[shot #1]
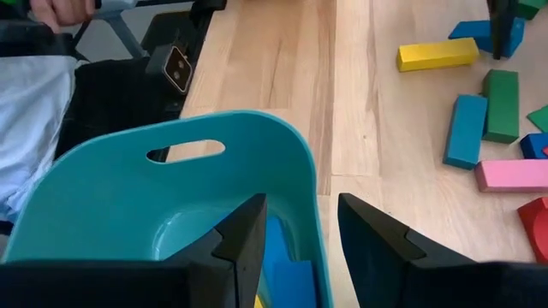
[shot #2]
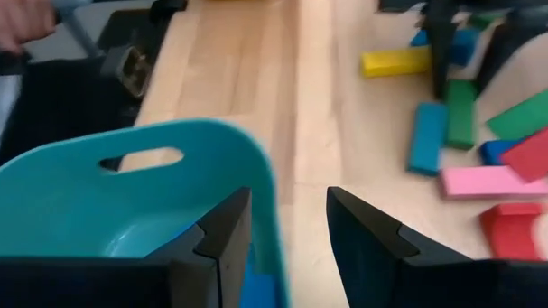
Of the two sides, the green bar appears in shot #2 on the right.
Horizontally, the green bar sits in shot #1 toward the right.
